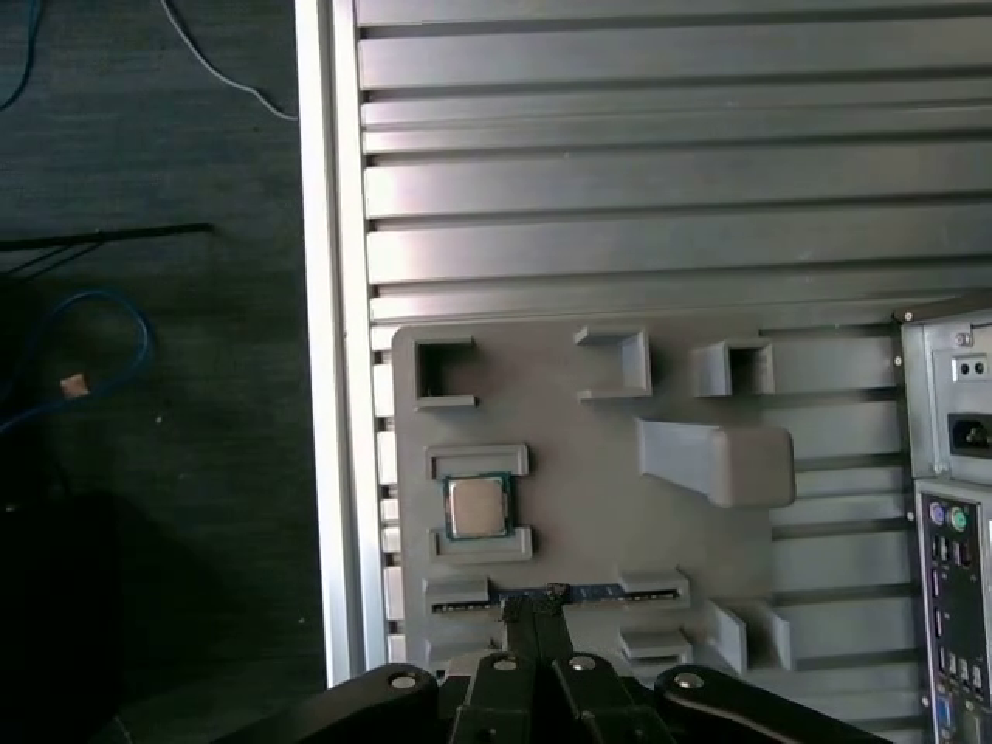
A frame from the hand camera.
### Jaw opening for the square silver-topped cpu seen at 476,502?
3.4 cm

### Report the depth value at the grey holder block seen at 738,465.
22.2 cm

